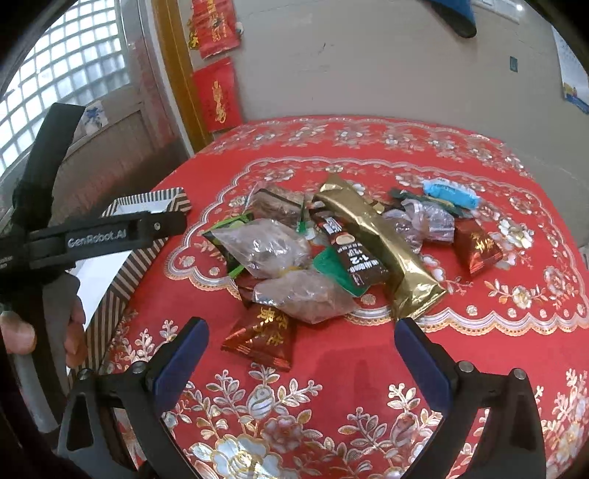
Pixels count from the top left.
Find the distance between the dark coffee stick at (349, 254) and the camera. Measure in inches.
About 6.5 in.
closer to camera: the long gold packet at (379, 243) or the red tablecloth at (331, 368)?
The red tablecloth.
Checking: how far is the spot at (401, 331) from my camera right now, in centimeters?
About 10.0 cm.
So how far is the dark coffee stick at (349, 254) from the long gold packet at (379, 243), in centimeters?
About 2.9 cm.
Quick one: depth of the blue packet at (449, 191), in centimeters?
About 23.4 cm.
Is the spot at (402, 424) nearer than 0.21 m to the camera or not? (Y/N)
Y.
